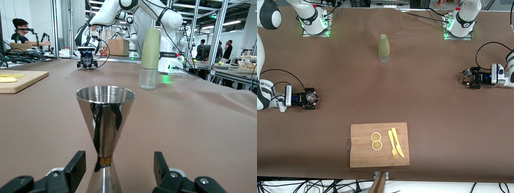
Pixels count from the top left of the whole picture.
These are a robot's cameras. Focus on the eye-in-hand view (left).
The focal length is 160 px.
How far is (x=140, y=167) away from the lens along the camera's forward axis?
0.693 ft

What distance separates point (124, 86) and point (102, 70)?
18.18 inches

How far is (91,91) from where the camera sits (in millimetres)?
134

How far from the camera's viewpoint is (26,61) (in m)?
1.23

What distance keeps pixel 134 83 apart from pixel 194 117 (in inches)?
15.89

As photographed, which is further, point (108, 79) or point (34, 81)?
point (108, 79)

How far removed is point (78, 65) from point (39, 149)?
91.6 centimetres

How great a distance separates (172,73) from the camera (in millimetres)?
1107

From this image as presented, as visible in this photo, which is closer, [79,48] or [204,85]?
[204,85]

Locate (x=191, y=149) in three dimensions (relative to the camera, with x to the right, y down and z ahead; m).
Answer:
(0.103, 0.086, 0.258)

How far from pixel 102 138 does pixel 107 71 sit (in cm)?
94.8

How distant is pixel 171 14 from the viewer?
3.329ft

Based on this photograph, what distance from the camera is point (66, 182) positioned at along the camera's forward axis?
0.10 metres

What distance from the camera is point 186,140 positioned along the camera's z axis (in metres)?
0.29

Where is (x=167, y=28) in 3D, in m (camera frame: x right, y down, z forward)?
(0.262, -0.482, 1.070)

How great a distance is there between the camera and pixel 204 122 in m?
0.37

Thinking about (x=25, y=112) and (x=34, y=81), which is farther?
(x=34, y=81)
